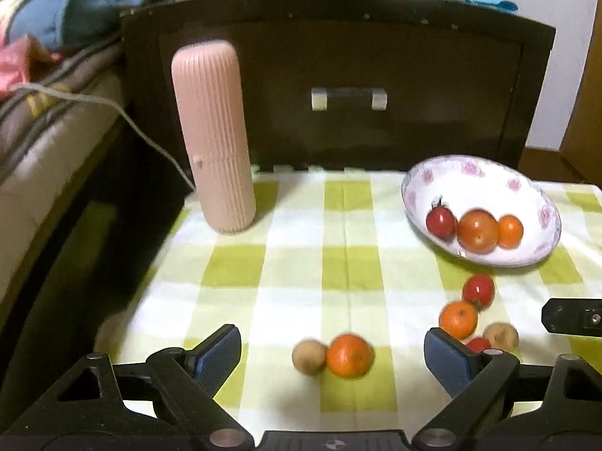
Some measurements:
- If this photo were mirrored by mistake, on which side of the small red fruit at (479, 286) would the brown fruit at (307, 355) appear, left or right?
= right
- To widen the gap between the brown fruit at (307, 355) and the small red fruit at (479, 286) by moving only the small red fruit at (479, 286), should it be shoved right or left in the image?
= right
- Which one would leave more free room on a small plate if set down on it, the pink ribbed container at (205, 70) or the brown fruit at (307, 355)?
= the brown fruit
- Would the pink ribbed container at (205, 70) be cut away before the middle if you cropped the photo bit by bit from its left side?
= yes
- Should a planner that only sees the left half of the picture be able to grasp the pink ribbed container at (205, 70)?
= yes
